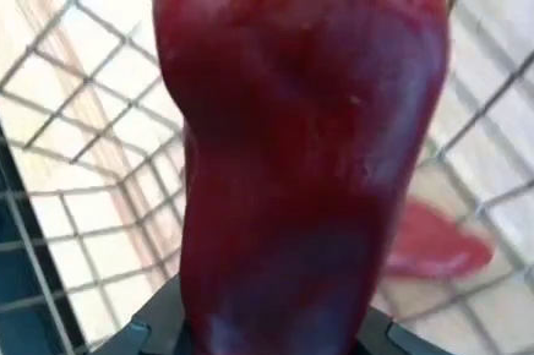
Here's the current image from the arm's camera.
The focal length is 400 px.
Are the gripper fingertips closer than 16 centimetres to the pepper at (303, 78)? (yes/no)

Yes

